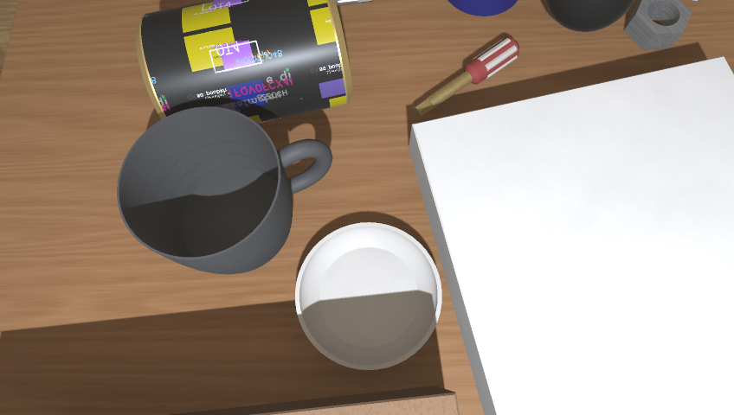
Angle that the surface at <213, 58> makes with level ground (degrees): 30°
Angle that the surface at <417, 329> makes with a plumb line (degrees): 47°
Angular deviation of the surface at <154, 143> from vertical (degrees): 1°
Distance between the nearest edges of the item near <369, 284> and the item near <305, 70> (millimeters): 74 millimeters
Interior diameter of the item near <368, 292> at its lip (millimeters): 77 millimeters
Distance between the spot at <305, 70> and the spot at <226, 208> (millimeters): 99 millimeters
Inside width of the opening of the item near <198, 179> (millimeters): 78 millimeters
